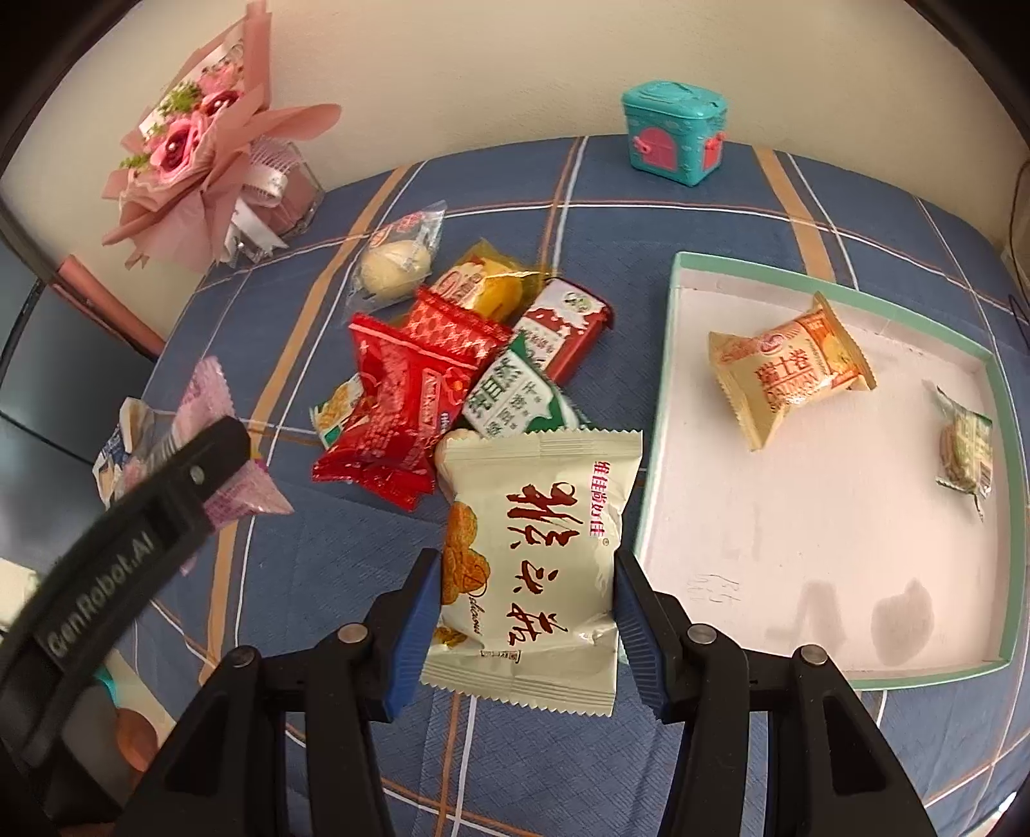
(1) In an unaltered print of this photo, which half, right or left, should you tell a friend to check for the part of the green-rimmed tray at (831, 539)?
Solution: Right.
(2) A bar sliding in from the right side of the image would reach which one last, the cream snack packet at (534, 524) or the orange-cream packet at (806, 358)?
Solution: The cream snack packet.
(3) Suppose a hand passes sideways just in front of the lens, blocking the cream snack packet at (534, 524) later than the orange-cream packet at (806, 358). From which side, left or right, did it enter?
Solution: Right.
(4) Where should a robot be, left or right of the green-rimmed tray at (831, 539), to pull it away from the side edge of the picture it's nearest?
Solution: Left.
